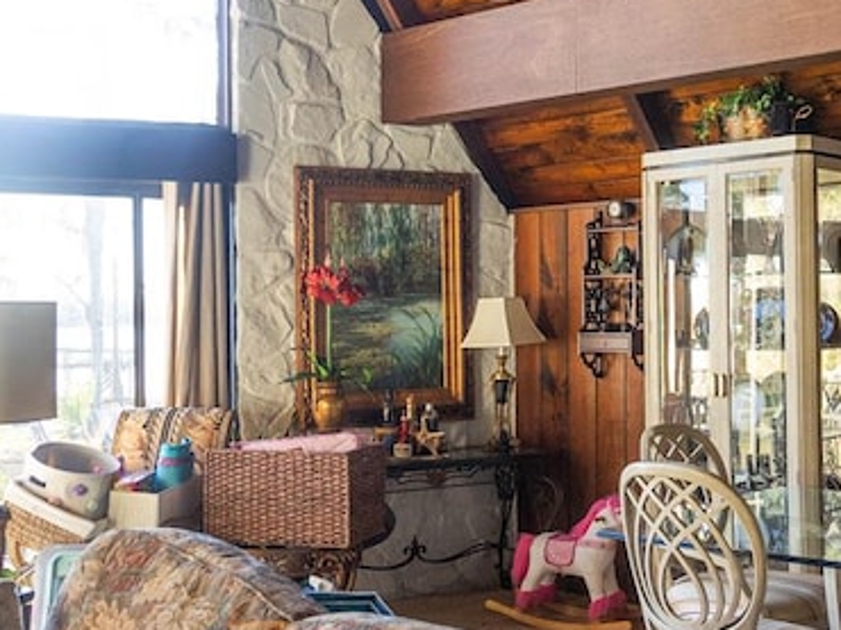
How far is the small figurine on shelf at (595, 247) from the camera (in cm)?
653.1
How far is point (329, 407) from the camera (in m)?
6.117
